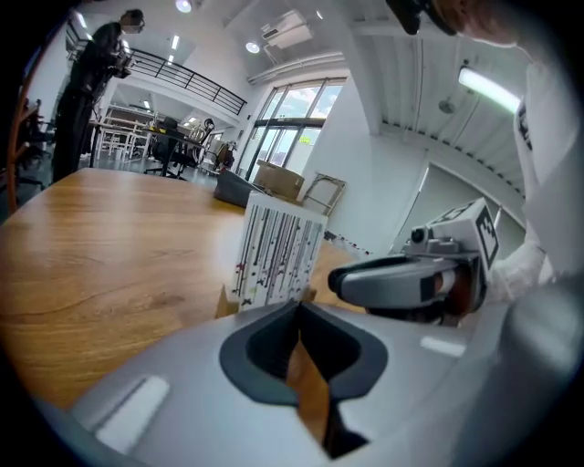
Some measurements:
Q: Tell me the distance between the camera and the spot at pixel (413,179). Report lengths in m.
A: 1.86 metres from the camera.
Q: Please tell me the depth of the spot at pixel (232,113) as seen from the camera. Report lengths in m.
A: Approximately 4.05 metres.
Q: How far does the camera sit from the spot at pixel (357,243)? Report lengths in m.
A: Close to 2.45 metres.
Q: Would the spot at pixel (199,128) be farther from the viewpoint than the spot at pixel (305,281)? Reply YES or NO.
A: YES
